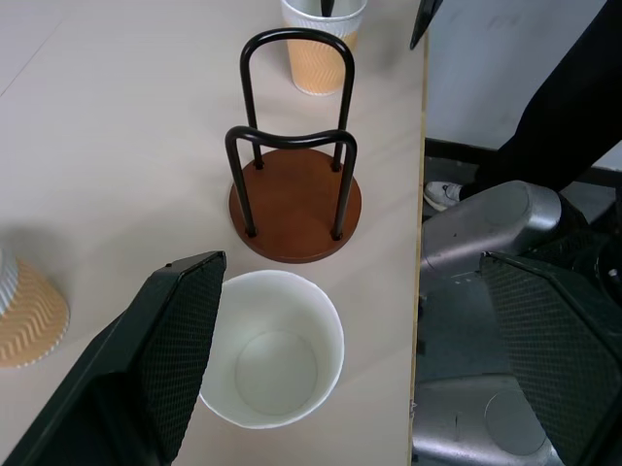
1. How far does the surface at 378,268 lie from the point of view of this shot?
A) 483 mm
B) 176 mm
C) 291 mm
C
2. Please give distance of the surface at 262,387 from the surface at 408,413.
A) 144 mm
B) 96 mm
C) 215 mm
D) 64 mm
B
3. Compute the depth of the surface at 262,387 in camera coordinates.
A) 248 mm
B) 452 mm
A
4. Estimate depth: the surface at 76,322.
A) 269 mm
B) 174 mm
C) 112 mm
A
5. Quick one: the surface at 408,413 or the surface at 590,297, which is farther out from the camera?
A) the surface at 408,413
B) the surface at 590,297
A
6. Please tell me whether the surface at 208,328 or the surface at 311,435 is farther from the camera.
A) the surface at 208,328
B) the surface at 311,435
B
